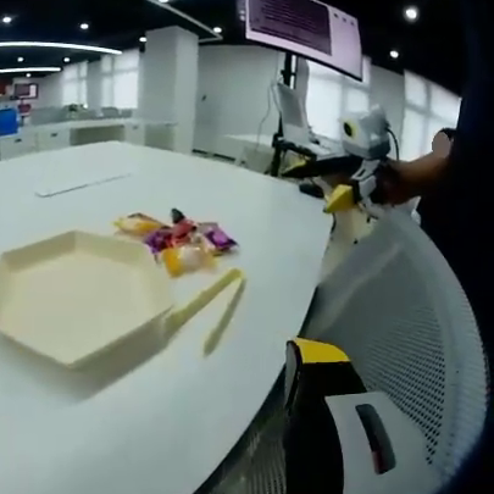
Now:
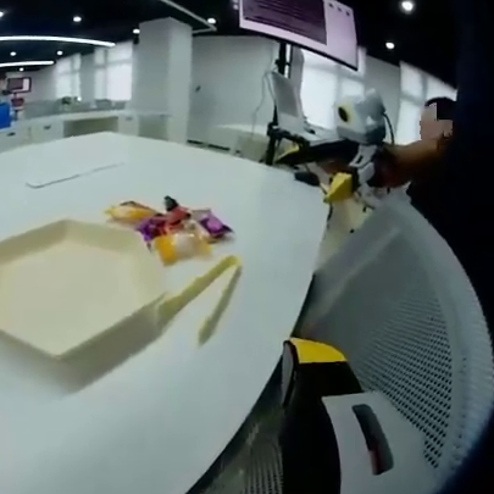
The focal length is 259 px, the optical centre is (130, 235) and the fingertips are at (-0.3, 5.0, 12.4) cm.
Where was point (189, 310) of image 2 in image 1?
[194, 322]
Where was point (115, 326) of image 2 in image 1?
[124, 336]
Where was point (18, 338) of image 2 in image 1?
[30, 346]
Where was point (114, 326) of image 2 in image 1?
[123, 336]
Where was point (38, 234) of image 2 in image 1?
[49, 244]
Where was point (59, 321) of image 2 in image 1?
[69, 331]
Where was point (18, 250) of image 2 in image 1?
[30, 259]
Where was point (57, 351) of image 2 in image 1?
[69, 360]
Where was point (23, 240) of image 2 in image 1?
[35, 250]
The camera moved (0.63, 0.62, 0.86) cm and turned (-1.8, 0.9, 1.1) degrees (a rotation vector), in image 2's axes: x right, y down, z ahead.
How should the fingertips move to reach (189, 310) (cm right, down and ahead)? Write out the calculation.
In image 1: (194, 322)
Lens distortion: small
Corrected for the turn = (194, 322) rotated by (1.8, -0.9, -1.1) degrees = (191, 312)
Parallax in x = 191 - 189 = 2 px, too small to triangulate
Depth ≈ 26.2 cm
Right of the camera ≈ 6.3 cm
Down from the camera ≈ 7.9 cm
Offset = (right, down, depth) - fingertips = (6.3, 7.9, 26.2) - (-0.3, 5.0, 12.4) = (6.6, 2.9, 13.8) cm
Is that point where the fingertips would close? no
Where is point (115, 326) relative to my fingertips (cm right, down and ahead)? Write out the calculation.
In image 1: (124, 336)
Lens distortion: small
Corrected for the turn = (124, 336) rotated by (1.8, -0.9, -1.1) degrees = (122, 327)
Parallax in x = 122 - 115 = 7 px, too small to triangulate
Depth ≈ 21.2 cm
Right of the camera ≈ -1.3 cm
Down from the camera ≈ 7.8 cm
Offset = (right, down, depth) - fingertips = (-1.3, 7.8, 21.2) - (-0.3, 5.0, 12.4) = (-1.0, 2.8, 8.8) cm
Is that point where the fingertips would close? no
